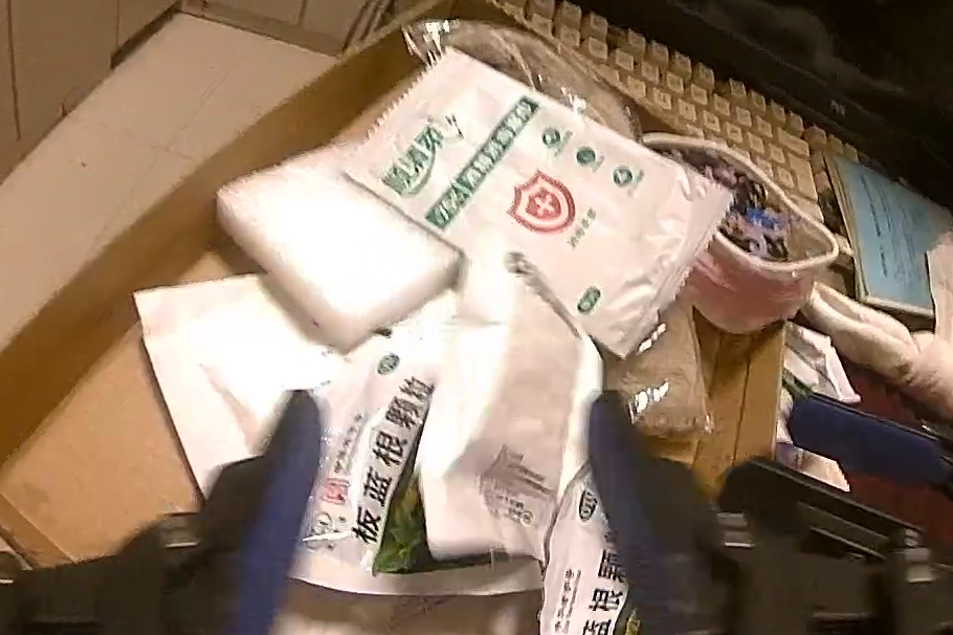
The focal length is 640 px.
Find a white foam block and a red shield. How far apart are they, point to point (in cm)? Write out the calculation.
White foam block: at (344, 254), depth ≈ 20.1 cm
Red shield: at (539, 202), depth ≈ 21.8 cm
Gap in the image plane ≈ 6.6 cm
Depth gap = 21.8 - 20.1 = 1.7 cm
Distance = sqrt(gap in the image plane^2 + depth gap^2) = sqrt(6.6^2 + 1.7^2) = 6.8 cm
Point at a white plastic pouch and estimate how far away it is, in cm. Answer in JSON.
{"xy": [508, 431], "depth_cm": 13.8}
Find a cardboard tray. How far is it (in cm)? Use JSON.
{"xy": [69, 431], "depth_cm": 15.7}
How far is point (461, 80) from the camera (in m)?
0.240
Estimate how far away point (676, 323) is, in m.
0.230
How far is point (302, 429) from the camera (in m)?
0.116
